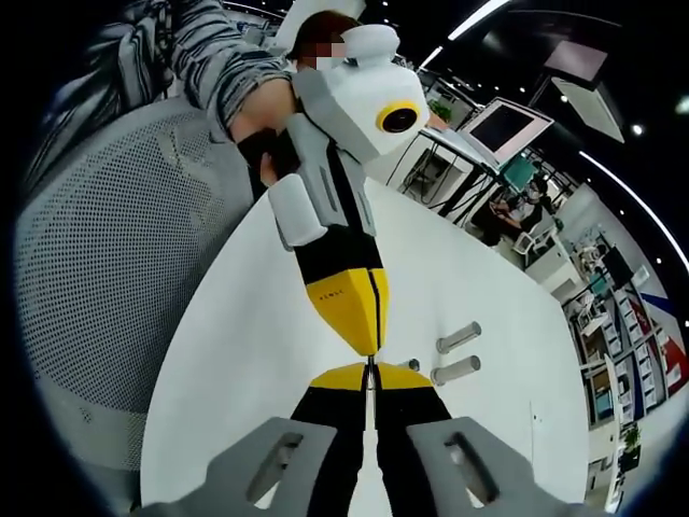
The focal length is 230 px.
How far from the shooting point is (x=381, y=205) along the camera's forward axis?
436 mm

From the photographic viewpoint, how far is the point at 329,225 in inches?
3.89

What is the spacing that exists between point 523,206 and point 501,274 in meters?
1.957

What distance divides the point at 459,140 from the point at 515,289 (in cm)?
44.6

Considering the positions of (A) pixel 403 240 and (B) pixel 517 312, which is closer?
(A) pixel 403 240

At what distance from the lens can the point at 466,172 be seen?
1.741 m

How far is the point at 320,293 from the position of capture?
10.3cm

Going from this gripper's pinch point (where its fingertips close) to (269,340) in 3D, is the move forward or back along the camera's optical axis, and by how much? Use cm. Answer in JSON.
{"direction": "forward", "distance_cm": 7.0}

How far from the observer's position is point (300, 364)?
0.196 meters

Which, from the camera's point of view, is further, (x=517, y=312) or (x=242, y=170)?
(x=517, y=312)

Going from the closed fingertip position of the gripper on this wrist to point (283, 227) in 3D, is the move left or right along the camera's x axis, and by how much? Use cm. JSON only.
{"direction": "left", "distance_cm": 3.7}

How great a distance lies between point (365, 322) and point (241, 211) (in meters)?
0.261

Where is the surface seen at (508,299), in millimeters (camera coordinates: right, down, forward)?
(364, 89, 463)

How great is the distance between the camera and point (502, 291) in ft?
1.553

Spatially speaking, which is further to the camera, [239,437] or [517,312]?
[517,312]

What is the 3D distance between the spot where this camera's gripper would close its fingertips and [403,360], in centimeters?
14.1

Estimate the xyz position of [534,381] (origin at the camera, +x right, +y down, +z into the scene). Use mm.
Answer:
(381, 257, 332)

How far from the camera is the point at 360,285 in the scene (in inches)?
4.01

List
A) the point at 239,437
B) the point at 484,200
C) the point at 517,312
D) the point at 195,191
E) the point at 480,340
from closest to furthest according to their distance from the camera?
1. the point at 239,437
2. the point at 195,191
3. the point at 480,340
4. the point at 517,312
5. the point at 484,200

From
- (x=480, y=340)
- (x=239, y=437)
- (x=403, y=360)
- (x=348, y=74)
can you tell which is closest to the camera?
(x=348, y=74)

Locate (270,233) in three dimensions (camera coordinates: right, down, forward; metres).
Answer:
(-0.112, -0.038, 0.274)

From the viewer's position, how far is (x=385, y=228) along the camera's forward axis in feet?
1.284

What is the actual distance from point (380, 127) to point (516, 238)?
2.422 m

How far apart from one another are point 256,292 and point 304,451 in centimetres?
20.0

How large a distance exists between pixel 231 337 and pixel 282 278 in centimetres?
8.9

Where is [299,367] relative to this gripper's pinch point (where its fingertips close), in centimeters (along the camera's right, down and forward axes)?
(-5.9, 3.6, 6.8)

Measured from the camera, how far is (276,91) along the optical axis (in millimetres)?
106
